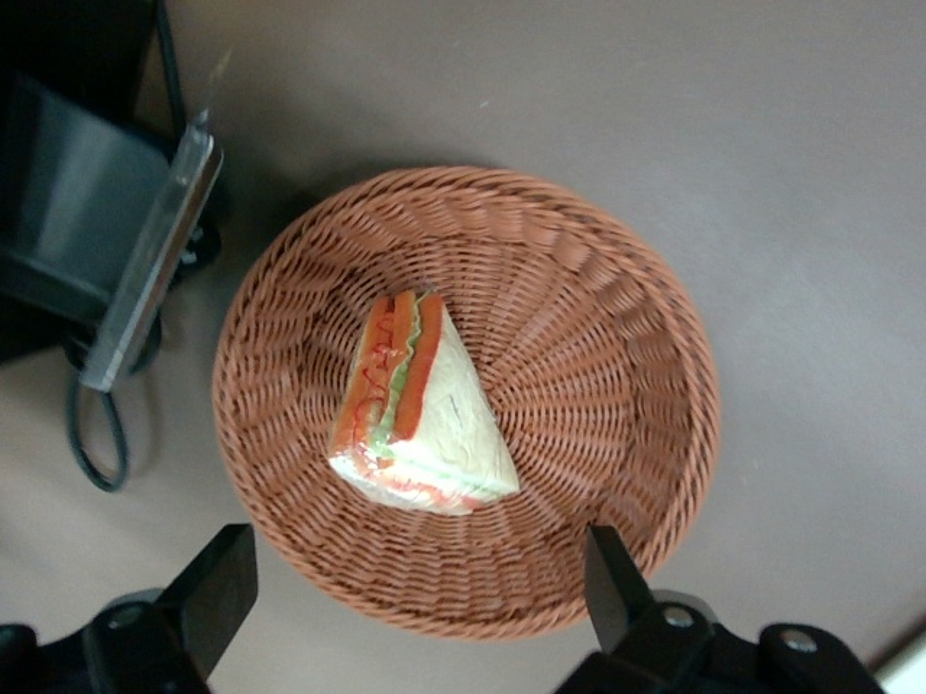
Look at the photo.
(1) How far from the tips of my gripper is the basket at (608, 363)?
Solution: 8.4 inches
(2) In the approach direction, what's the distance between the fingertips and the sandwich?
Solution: 3.7 inches
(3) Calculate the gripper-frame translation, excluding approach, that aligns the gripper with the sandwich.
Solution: left 0.3 inches, then up 0.4 inches
